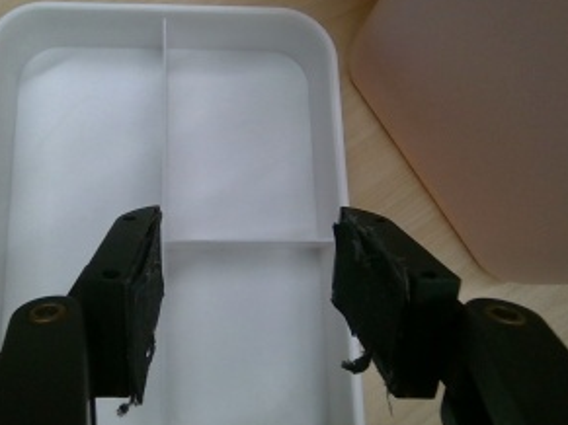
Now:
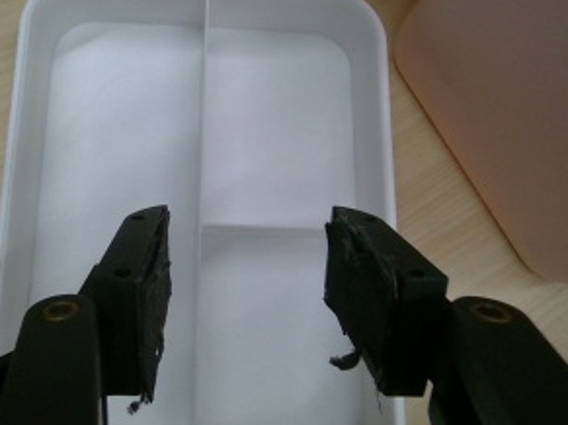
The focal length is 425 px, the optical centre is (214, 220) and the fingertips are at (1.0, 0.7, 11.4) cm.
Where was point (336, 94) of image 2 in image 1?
[294, 109]
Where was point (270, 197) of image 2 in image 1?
[234, 212]
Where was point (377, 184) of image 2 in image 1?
[334, 195]
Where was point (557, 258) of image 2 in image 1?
[506, 259]
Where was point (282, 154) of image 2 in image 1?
[244, 170]
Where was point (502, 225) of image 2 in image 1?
[457, 228]
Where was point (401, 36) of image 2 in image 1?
[353, 50]
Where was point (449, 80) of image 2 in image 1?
[398, 93]
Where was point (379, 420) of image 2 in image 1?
[342, 424]
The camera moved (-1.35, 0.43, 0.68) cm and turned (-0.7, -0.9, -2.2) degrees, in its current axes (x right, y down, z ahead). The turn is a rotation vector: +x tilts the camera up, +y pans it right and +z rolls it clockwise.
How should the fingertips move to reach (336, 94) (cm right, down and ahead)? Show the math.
Match in image 1: (294, 109)
Lens distortion: small
Without the rotation = (294, 109) rotated by (0.7, 0.9, 2.2) degrees = (306, 106)
Disparity in x = 306 - 336 = -30 px
Pixels from centre = 306 - 214 = 92 px
Depth = (focal length * move right - pixels from centre * move ahead) / disparity = (425 * (-1.35) - 92 * 0.68) / (-30) = (-573.75 - 62.56) / (-30) = -636.31 / (-30) = 21.2 cm
Right of the camera = (x - centre x) * depth / focal length = (336 - 214) * 21.2 / 425 = 6.1 cm
Down from the camera = (y - centre y) * depth / focal length = (94 - 220) * 21.2 / 425 = -6.3 cm
From the fingertips = (right, down, depth) - fingertips = (6.1, -6.3, 21.2) - (1.0, 0.7, 11.4) = (5.1, -7.0, 9.8) cm
Is that point where the fingertips would close? no
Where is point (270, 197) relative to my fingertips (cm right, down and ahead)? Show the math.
Match in image 1: (234, 212)
Lens distortion: small
Without the rotation = (234, 212) rotated by (0.7, 0.9, 2.2) degrees = (241, 208)
Disparity in x = 241 - 270 = -29 px
Pixels from centre = 241 - 214 = 27 px
Depth = (focal length * move right - pixels from centre * move ahead) / disparity = (425 * (-1.35) - 27 * 0.68) / (-29) = (-573.75 - 18.36) / (-29) = -592.11 / (-29) = 20.4 cm
Right of the camera = (x - centre x) * depth / focal length = (270 - 214) * 20.4 / 425 = 2.7 cm
Down from the camera = (y - centre y) * depth / focal length = (197 - 220) * 20.4 / 425 = -1.1 cm
From the fingertips = (right, down, depth) - fingertips = (2.7, -1.1, 20.4) - (1.0, 0.7, 11.4) = (1.7, -1.8, 9.0) cm
Is that point where the fingertips would close? no
